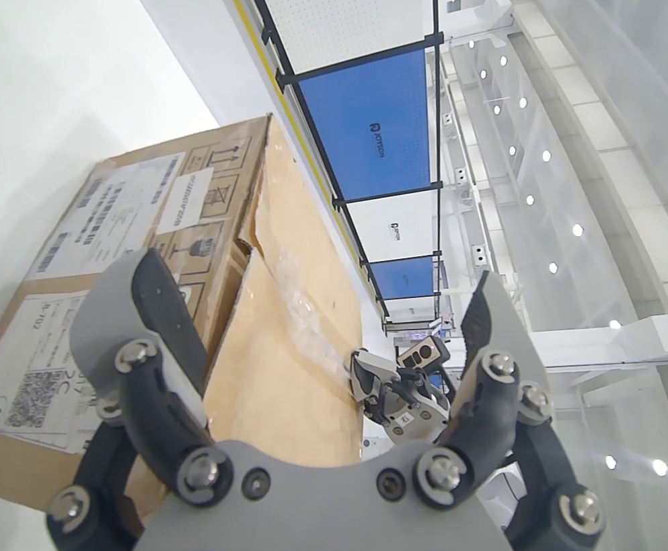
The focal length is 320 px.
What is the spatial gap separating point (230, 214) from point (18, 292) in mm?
159

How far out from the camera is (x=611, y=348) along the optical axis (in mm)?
4916

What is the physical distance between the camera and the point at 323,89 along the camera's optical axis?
232.0 centimetres

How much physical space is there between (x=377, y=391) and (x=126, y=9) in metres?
0.47

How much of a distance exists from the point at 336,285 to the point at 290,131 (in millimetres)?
2330

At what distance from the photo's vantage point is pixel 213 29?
147.2 centimetres

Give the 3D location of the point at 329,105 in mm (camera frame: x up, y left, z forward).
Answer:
(1337, 36, 2448)

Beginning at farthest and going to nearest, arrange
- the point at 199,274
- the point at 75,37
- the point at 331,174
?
the point at 331,174 → the point at 75,37 → the point at 199,274

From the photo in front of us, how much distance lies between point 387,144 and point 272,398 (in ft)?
9.57

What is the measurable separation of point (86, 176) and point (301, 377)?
239mm

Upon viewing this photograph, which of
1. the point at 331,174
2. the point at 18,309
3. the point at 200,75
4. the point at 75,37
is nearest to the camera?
the point at 18,309

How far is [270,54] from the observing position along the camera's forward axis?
208.1 cm

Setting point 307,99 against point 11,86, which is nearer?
point 11,86

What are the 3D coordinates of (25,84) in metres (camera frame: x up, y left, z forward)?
(0.137, 0.222, 0.204)

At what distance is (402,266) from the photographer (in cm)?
458.7

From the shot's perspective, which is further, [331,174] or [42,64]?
[331,174]

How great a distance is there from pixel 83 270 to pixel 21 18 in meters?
0.20

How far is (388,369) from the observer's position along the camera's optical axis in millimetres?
344

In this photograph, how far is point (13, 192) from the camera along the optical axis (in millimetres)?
198

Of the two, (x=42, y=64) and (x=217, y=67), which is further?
(x=217, y=67)

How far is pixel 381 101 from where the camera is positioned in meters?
2.41

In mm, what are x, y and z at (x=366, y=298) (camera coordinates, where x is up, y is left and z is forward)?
(-327, -480, 4698)

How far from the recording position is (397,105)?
2431 millimetres
